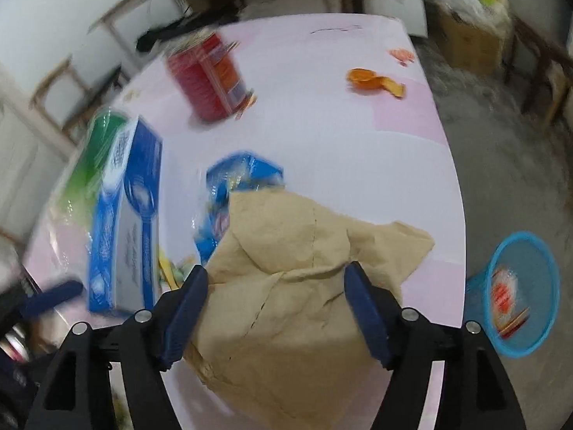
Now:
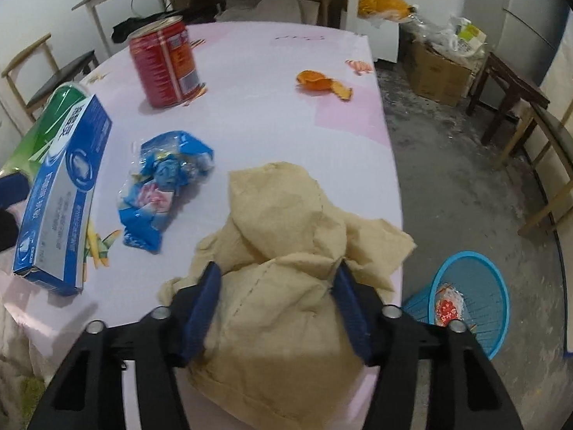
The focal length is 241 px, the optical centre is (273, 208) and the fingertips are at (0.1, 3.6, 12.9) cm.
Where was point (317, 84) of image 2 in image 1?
[369, 83]
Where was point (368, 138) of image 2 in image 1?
[430, 138]
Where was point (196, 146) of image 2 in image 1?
[266, 168]
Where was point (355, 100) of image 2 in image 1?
[409, 97]
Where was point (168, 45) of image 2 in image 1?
[209, 60]
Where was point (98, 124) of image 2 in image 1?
[149, 148]
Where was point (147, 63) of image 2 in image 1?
[190, 81]
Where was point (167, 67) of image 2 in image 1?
[212, 83]
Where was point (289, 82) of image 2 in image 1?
[339, 82]
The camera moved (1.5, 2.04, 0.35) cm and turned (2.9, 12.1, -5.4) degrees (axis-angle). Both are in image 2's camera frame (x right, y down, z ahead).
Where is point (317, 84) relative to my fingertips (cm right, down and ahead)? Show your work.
Same point in image 1: (369, 83)
Lens distortion: too large to triangulate
Depth: about 21.2 cm
Right of the camera: about 4.3 cm
Down from the camera: about -12.2 cm
From the fingertips = (right, down, depth) - fingertips = (4.3, -12.2, 21.2) - (0.1, 3.6, 12.9) = (4.2, -15.8, 8.3) cm
Is that point where the fingertips would close? no
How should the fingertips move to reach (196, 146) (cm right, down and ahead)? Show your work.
Same point in image 1: (266, 168)
Lens distortion: too large to triangulate
Depth: about 14.8 cm
Right of the camera: about -5.0 cm
Down from the camera: about -4.1 cm
From the fingertips = (right, down, depth) - fingertips = (-5.0, -4.1, 14.8) - (0.1, 3.6, 12.9) = (-5.1, -7.7, 1.9) cm
Is that point where the fingertips would close? no
